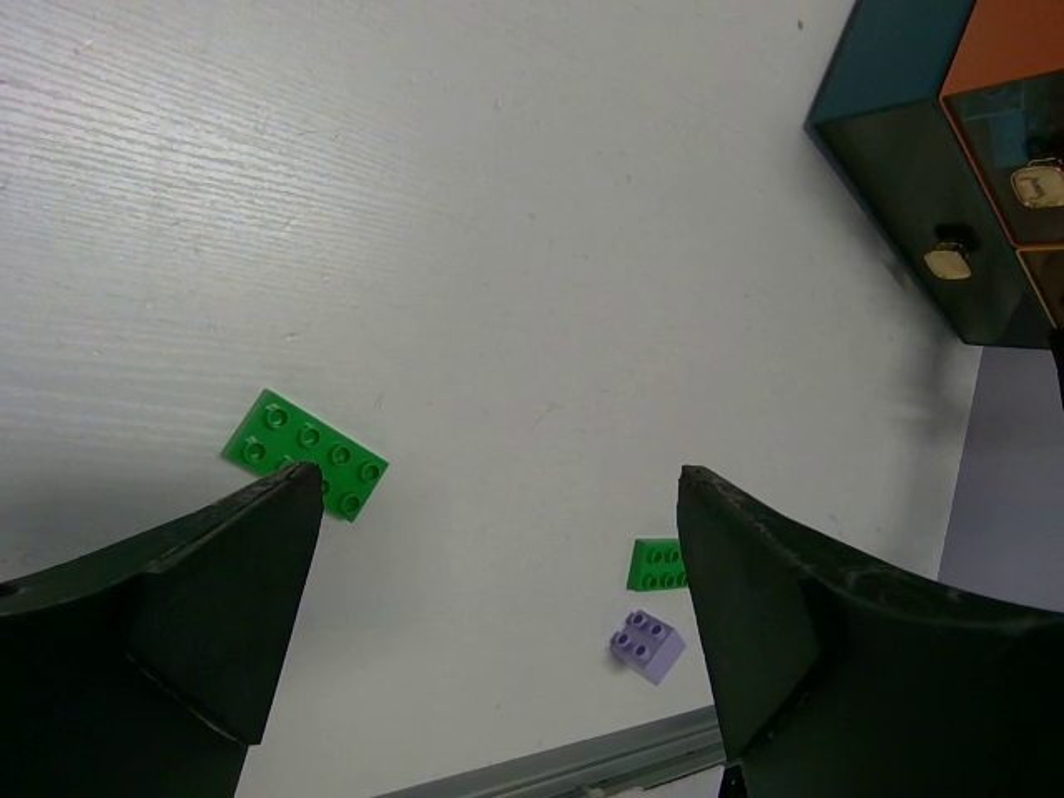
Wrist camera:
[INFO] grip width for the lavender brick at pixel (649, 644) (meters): 0.036
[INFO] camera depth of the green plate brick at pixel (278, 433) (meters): 0.268
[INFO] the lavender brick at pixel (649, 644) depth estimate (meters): 0.397
